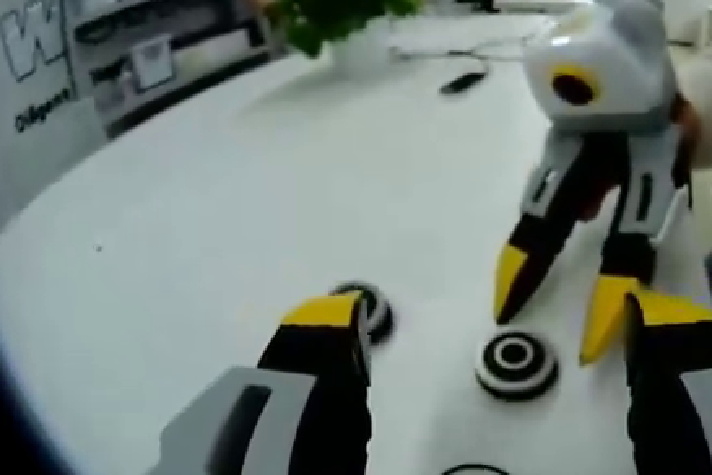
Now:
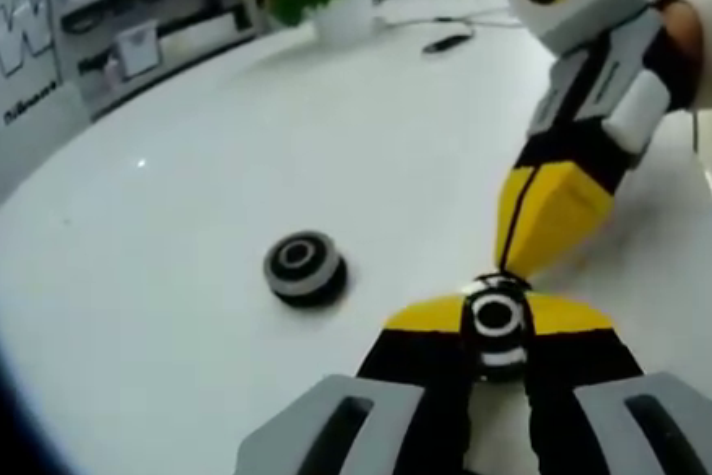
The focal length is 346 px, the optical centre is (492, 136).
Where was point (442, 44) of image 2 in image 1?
[460, 83]
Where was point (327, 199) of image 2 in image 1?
[366, 249]
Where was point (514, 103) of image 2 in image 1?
[528, 153]
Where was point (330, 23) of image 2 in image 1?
[348, 53]
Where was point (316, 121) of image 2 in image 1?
[345, 166]
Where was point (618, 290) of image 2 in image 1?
hidden
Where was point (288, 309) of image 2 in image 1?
hidden
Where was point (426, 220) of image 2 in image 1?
[456, 271]
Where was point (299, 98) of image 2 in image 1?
[325, 138]
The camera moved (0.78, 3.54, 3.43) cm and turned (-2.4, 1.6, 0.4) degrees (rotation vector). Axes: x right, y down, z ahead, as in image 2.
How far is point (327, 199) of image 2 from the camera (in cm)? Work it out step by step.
Same point in image 1: (366, 249)
Lens distortion: too large to triangulate
Depth ≈ 21.4 cm
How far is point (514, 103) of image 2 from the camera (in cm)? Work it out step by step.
Same point in image 1: (528, 153)
Lens distortion: small
Without the rotation = (528, 153) rotated by (2.4, -1.6, -0.4) degrees = (518, 138)
Parallax in y = 138 − 103 = 35 px
Pixels from centre = 138 − 136 = 2 px
Depth = (focal length × move down − pixels from centre × move ahead) ÷ parallax = (346 × 3.54 − 2 × 3.43) ÷ 35 = (1224.84 − 6.86) ÷ 35 = 1217.98 ÷ 35 = 34.8 cm
